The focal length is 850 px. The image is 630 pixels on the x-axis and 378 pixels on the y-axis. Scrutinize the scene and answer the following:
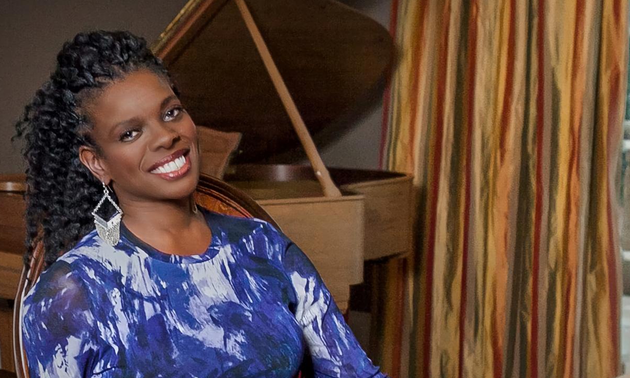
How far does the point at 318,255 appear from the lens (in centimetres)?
266

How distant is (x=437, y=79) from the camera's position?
3.57 m

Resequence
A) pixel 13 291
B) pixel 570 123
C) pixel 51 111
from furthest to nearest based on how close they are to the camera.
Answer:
pixel 570 123 → pixel 13 291 → pixel 51 111

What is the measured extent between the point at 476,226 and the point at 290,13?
1162mm

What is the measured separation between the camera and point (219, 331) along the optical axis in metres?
1.39

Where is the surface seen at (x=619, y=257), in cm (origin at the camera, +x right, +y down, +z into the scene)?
(116, 26, 322)

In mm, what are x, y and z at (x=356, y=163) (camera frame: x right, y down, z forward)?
(208, -130, 4251)

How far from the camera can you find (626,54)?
3158 mm

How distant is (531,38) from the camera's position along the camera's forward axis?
333 cm

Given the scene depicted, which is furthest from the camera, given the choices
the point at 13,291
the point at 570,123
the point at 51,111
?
the point at 570,123

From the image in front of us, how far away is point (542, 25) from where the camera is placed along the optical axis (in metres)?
3.30

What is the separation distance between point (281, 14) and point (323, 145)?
1.34 m

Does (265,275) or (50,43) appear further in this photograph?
(50,43)

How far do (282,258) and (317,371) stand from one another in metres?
0.21

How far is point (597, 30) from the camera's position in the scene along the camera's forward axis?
319 cm

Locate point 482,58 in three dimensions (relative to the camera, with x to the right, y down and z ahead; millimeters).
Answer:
(672, -525, 3407)

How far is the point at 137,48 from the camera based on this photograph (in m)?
1.44

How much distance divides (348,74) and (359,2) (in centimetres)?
72

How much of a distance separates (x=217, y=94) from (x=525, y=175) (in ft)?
4.15

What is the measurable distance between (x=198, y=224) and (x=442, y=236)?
7.19 feet

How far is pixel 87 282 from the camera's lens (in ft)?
4.37

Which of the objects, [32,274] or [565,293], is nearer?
[32,274]
